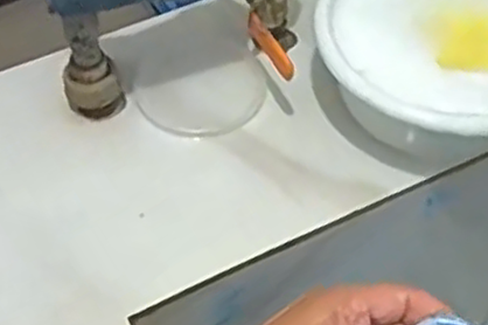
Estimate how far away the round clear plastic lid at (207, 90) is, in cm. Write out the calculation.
Edge pixels: (132, 84), (266, 84)
Physical size ≈ 11.5 cm
Size in the image = 266 - 132 = 134 px
Focal length ≈ 780 px
Distance from the camera = focal length * physical size / size in the image = 780 * 11.5 / 134 = 66.9 cm
